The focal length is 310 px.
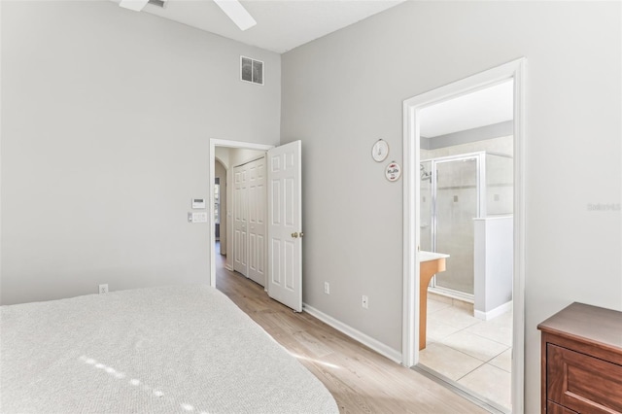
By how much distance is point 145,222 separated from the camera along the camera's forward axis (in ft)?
10.2

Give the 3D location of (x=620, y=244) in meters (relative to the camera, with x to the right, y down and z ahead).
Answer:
(1.49, 0.18, 1.47)

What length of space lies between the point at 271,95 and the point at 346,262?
7.68 ft

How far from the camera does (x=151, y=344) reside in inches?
51.6

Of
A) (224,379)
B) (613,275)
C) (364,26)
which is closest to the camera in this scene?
(224,379)

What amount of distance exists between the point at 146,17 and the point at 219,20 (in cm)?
72

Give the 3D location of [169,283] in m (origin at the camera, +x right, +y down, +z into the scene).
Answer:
(-1.49, 0.81, 3.23)

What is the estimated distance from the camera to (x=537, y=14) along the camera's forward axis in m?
1.74

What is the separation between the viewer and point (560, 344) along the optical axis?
127 cm

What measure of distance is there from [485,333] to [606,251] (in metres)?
1.97

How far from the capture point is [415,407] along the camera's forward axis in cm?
195

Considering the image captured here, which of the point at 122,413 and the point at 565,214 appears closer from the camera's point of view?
the point at 122,413

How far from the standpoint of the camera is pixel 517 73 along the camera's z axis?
181 centimetres

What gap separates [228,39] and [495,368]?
166 inches

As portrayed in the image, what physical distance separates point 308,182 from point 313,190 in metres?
0.14

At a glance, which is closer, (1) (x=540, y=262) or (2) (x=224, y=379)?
(2) (x=224, y=379)

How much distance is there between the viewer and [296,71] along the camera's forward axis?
373cm

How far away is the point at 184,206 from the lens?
3.32 m

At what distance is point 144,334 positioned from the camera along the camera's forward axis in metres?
1.41

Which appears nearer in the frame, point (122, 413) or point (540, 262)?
point (122, 413)

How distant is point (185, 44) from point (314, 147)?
5.82 feet

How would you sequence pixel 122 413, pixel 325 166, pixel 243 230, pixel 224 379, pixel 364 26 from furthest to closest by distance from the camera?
pixel 243 230, pixel 325 166, pixel 364 26, pixel 224 379, pixel 122 413

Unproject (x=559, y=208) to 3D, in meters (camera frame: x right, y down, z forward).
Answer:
(1.35, 0.01, 1.66)
